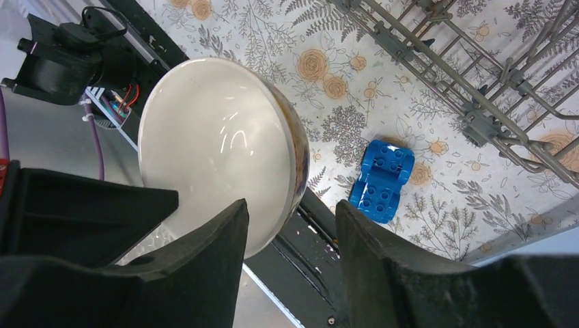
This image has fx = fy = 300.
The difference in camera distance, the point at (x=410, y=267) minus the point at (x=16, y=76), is -9 in.
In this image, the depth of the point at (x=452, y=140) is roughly 14 in.
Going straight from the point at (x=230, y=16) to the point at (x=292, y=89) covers 5 in.
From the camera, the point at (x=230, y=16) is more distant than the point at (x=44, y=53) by 4 in.
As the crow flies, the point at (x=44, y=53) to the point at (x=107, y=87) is 4 in.
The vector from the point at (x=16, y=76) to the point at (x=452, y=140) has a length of 19 in.
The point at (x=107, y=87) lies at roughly 16 in from the camera.
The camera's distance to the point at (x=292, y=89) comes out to 15 in.
